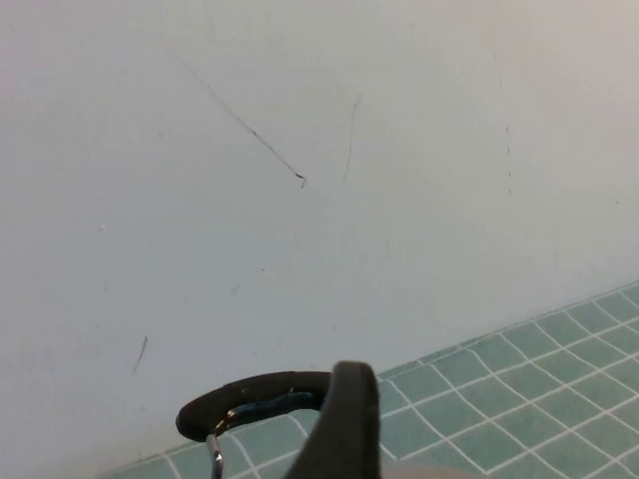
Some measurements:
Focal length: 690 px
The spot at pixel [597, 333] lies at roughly 68.1 cm from the camera.
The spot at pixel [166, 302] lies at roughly 42.6 cm from the camera.
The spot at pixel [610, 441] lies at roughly 54.2 cm from the camera.
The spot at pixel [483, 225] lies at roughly 56.0 cm from the camera.
